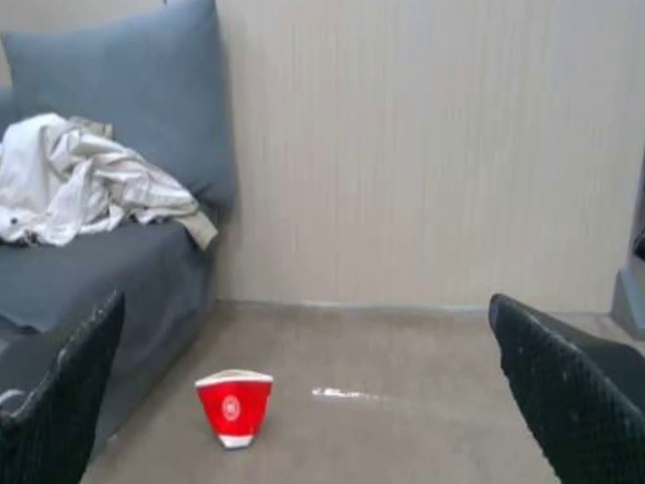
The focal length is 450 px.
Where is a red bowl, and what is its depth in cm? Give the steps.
Position in the image: (235, 396)
Opposite edges: (207, 418), (269, 395)
Apparent size = √((269 - 207)² + (418 - 395)²) = 66 px
Real size ≈ 12.5 cm
Distance from the camera = focal length × real size / apparent size = 450 × 12.5 / 66 = 85.2 cm
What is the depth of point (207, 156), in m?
1.25
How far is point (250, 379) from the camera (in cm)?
87.4
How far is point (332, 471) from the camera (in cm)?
81.3
